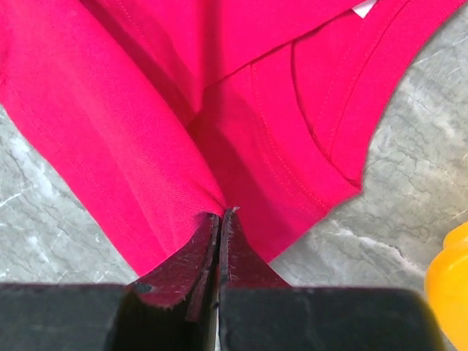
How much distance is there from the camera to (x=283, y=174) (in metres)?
0.19

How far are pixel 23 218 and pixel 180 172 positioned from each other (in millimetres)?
157

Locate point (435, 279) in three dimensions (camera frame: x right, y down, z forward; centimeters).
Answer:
(7.0, 3.6, 12.4)

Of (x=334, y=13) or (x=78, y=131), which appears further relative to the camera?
(x=78, y=131)

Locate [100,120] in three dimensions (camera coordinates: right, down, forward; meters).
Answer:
(-0.073, -0.030, 0.199)

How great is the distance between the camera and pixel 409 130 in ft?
0.56

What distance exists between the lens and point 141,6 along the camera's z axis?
0.20m

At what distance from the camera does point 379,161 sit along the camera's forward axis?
177 mm

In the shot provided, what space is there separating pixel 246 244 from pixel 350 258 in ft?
0.34

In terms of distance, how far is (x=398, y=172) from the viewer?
17.5 cm

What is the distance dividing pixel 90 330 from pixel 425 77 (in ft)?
0.58

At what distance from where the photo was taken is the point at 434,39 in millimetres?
161

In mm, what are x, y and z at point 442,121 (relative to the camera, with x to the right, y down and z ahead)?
(96, -25, 165)

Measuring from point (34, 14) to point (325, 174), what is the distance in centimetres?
18.3

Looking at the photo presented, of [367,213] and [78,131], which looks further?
[78,131]

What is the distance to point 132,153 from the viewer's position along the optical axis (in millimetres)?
186

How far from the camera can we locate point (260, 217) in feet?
0.65

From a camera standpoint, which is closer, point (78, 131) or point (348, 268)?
point (348, 268)

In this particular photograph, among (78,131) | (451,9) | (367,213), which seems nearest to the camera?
(451,9)

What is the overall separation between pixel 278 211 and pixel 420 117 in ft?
0.27

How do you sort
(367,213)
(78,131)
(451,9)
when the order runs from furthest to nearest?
(78,131) > (367,213) > (451,9)

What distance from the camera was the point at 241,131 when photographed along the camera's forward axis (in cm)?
19.4

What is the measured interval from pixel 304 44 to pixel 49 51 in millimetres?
147
